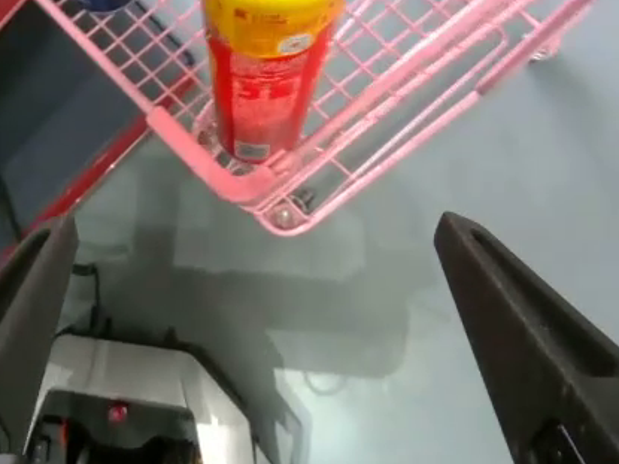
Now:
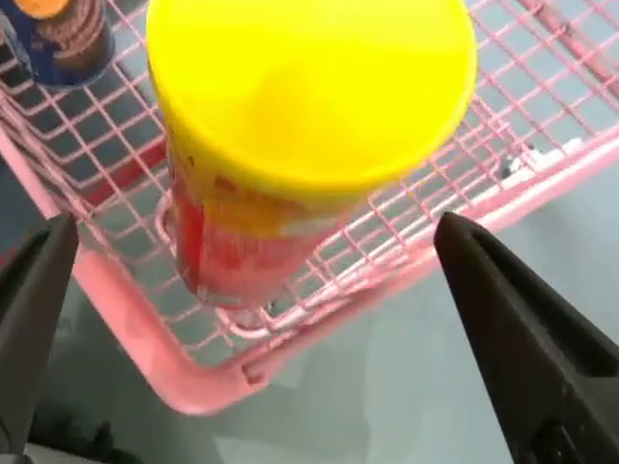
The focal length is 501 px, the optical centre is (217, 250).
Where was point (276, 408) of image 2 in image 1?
[320, 299]
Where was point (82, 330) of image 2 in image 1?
[140, 250]
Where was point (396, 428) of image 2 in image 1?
[431, 305]
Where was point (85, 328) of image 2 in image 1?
[142, 248]
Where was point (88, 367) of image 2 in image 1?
[150, 283]
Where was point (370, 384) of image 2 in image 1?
[405, 268]
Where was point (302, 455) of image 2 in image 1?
[347, 338]
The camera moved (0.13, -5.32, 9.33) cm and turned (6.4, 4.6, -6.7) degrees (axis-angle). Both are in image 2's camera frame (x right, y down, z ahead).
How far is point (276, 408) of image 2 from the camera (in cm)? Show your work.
Match in image 1: (320, 299)
Lens distortion: small
With the camera's turn undone = (320, 299) rotated by (-6.4, -4.6, 6.7) degrees = (271, 365)
Parallax in y = 365 - 408 = -43 px
Pixels from centre = 365 - 250 = 115 px
Depth = (focal length · move down - pixels from centre · move ahead) / parallax = (501 · (-5.32) - 115 · 9.33) / (-43) = (-2665.32 - 1072.95) / (-43) = -3738.27 / (-43) = 86.9 cm
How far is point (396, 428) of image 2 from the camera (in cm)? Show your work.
Match in image 1: (431, 305)
Lens distortion: small
With the camera's turn undone = (431, 305) rotated by (-6.4, -4.6, 6.7) degrees = (378, 382)
Parallax in y = 382 - 428 = -46 px
Pixels from centre = 382 - 250 = 132 px
Depth = (focal length · move down - pixels from centre · move ahead) / parallax = (501 · (-5.32) - 132 · 9.33) / (-46) = (-2665.32 - 1231.56) / (-46) = -3896.88 / (-46) = 84.7 cm
